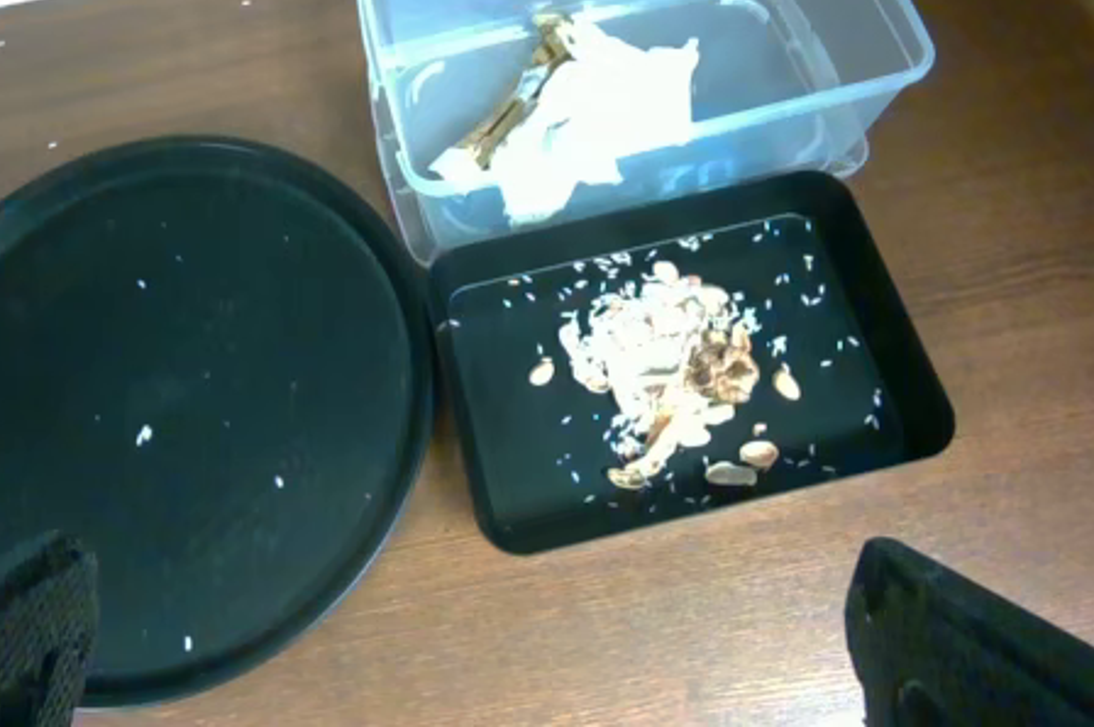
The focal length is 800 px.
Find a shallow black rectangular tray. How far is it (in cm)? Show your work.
Location: (868, 420)
Opposite edges: (454, 411), (900, 302)
Size in the image = √((900 − 454)² + (411 − 302)²) = 459 px
Physical size ≈ 27.3 cm
Distance = focal length × physical size ÷ size in the image = 800 × 27.3 ÷ 459 = 47.6 cm
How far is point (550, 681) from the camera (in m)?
0.427
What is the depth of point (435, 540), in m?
0.461
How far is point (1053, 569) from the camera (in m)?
0.433
